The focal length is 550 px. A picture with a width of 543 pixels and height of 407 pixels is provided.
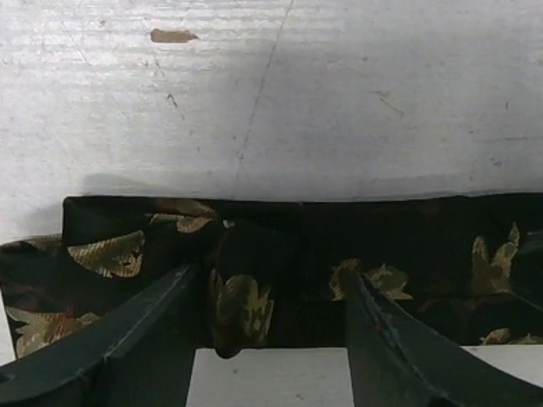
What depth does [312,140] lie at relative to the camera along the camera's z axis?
159 mm

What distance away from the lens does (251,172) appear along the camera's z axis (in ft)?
0.527

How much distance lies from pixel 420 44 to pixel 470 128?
0.029 m

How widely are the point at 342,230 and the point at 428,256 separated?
2.7cm

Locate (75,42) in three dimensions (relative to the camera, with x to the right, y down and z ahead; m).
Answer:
(-0.053, -0.044, 0.151)

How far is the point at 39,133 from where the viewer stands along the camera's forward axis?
156 mm

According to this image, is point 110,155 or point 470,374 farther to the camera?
point 110,155

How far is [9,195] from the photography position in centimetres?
15.9

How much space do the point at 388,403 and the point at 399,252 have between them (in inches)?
3.04

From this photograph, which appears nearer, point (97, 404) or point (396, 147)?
point (97, 404)

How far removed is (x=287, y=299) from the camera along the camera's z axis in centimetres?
15.6

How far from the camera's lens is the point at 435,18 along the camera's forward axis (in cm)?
15.3

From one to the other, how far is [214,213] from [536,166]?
98mm

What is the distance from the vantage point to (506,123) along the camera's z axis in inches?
6.30

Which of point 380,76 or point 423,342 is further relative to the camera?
point 380,76

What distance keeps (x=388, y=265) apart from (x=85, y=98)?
0.321 ft

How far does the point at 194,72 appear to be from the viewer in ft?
0.505

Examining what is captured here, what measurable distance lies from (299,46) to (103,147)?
63mm

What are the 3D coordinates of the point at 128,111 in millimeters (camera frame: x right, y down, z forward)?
(-40, -26, 156)

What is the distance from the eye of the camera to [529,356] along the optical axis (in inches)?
6.93

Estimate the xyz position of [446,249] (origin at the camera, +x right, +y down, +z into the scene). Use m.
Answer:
(0.051, 0.013, 0.155)
